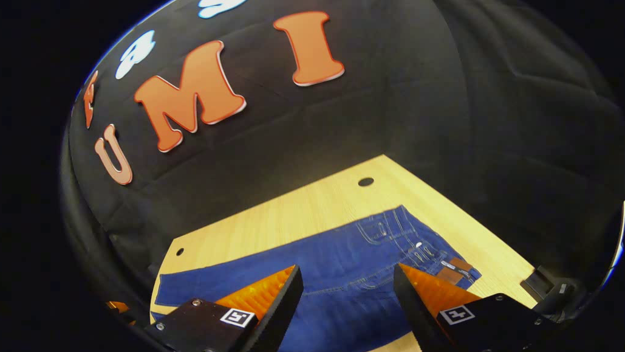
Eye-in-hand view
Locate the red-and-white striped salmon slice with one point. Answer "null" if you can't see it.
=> null
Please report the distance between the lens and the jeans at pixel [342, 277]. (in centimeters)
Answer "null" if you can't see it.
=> 33.5
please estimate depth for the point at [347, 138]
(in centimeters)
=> 68.2
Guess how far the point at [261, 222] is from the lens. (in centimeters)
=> 64.3
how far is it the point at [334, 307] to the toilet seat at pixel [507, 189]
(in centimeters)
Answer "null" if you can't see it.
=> null
